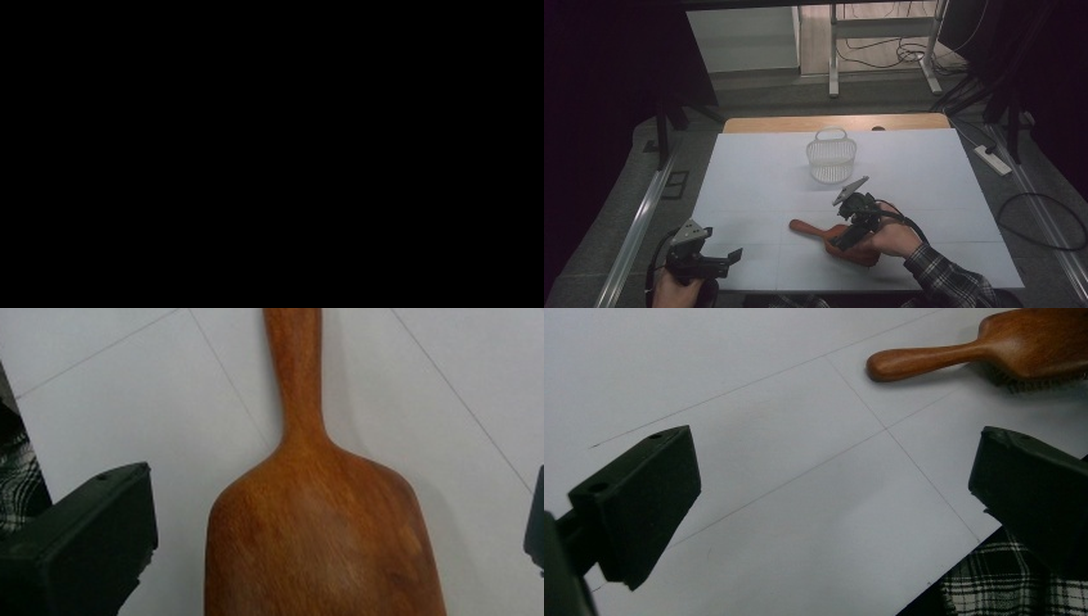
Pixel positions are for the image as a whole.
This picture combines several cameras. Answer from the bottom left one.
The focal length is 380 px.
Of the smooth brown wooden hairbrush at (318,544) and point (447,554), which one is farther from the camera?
point (447,554)

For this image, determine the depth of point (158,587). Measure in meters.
0.180 meters

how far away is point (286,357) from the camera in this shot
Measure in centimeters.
17.3 centimeters

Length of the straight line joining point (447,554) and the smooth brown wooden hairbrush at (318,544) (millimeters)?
70 millimeters

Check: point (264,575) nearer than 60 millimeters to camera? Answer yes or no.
no

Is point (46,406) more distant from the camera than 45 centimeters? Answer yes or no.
no

